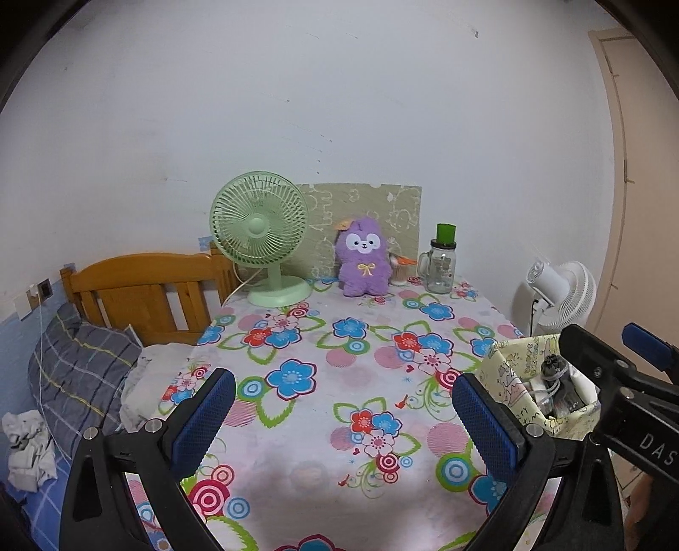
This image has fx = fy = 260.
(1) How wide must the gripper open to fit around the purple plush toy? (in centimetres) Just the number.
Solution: 12.7
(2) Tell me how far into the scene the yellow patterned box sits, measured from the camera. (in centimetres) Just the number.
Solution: 27.0
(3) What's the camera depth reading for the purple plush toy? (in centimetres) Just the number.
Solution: 67.1
